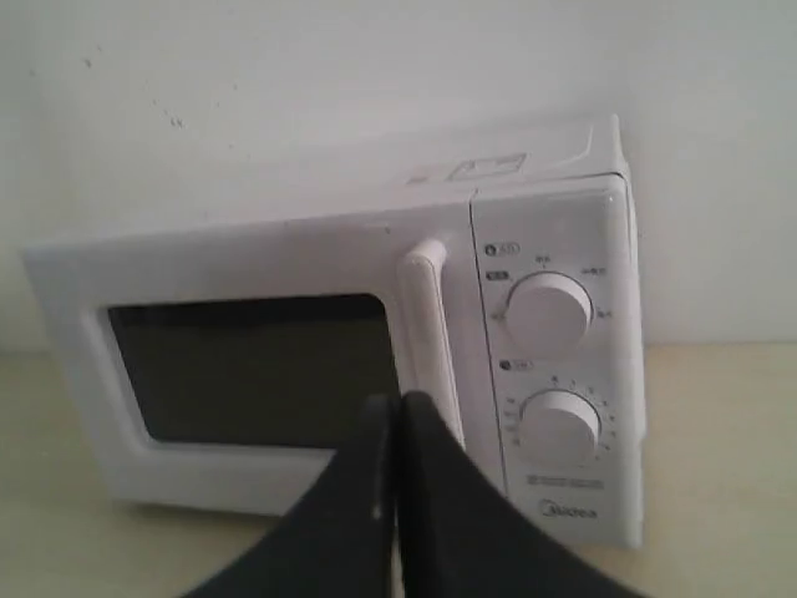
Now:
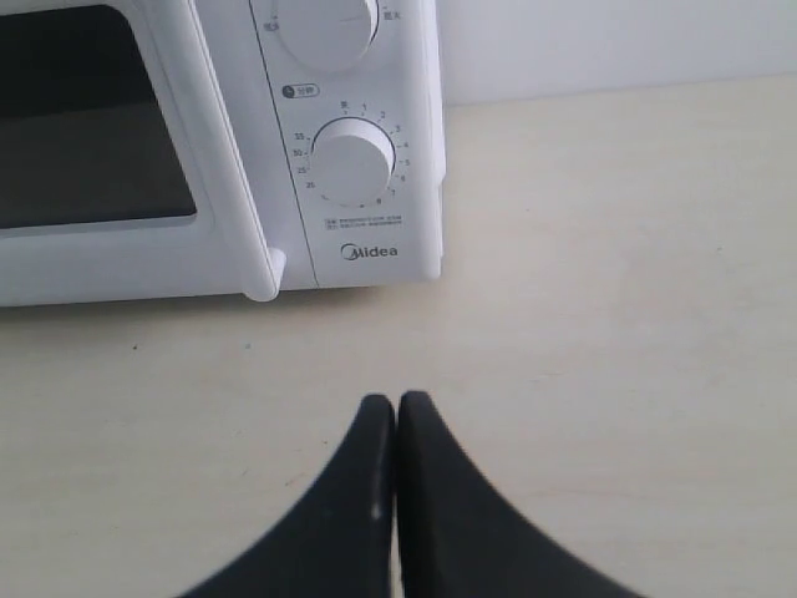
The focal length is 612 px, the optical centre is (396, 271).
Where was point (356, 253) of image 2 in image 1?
[554, 510]
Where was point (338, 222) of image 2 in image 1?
[538, 479]
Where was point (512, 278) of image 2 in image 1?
[721, 554]
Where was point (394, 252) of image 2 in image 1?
[593, 514]
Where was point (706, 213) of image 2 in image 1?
out of view
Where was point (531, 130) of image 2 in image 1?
[730, 378]
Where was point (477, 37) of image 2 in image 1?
[668, 286]
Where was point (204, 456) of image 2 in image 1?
out of view
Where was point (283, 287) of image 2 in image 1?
hidden
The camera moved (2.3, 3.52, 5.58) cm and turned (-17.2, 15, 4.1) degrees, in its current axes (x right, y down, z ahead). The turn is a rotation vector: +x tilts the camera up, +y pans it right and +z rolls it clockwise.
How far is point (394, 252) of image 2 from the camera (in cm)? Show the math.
Match in image 1: (593, 514)
Lens distortion: small
Corrected for the turn = (593, 514) rotated by (17.2, -15, -4.1) degrees = (427, 304)
Disparity in y = 304 − 252 = 52 px
Pixels from centre = 304 − 271 = 33 px
Depth = (focal length × move down − pixels from centre × move ahead) ÷ disparity = (612 × 3.52 − 33 × 5.58) ÷ 52 = (2154.24 − 184.14) ÷ 52 = 1970.1 ÷ 52 = 37.9 cm
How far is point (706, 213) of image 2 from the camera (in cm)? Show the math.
Match in image 1: out of view, so can't triangulate
Estimated depth ≈ 48.1 cm
